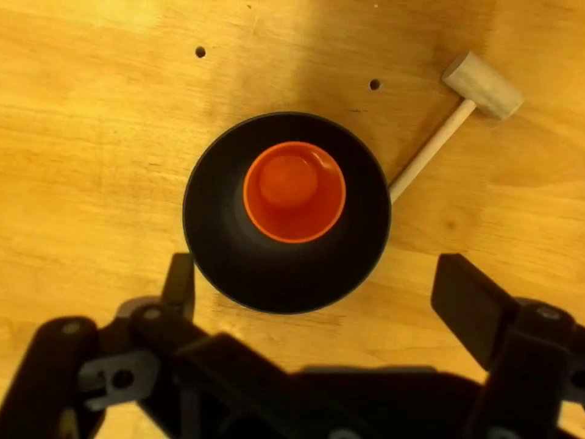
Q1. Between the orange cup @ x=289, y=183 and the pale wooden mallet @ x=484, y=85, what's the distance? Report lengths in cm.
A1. ~18.1 centimeters.

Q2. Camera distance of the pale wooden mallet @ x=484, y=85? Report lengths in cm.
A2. ~36.9 centimeters.

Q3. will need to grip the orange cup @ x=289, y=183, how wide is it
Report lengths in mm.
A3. ~92 millimeters.

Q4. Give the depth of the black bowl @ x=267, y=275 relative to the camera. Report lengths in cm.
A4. ~43.0 centimeters.

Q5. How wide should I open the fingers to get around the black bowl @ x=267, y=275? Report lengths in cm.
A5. ~17.2 centimeters.

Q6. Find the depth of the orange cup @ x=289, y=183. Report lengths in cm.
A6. ~42.7 centimeters.

